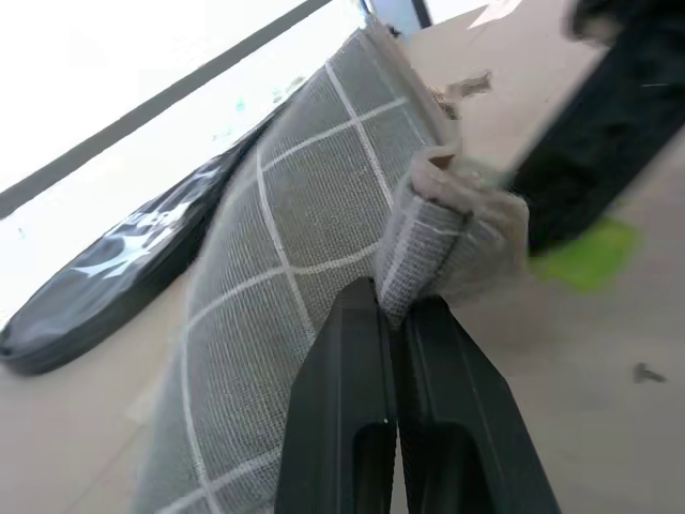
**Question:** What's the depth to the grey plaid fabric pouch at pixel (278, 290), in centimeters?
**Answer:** about 10.8 centimeters

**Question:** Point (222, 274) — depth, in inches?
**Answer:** about 4.5 inches

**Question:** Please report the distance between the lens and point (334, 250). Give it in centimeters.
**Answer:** about 11.2 centimeters

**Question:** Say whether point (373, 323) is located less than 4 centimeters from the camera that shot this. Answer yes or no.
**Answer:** no

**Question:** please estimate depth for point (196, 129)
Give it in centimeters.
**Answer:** about 90.4 centimeters

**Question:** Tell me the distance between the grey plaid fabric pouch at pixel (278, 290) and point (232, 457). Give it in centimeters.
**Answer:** about 4.0 centimeters

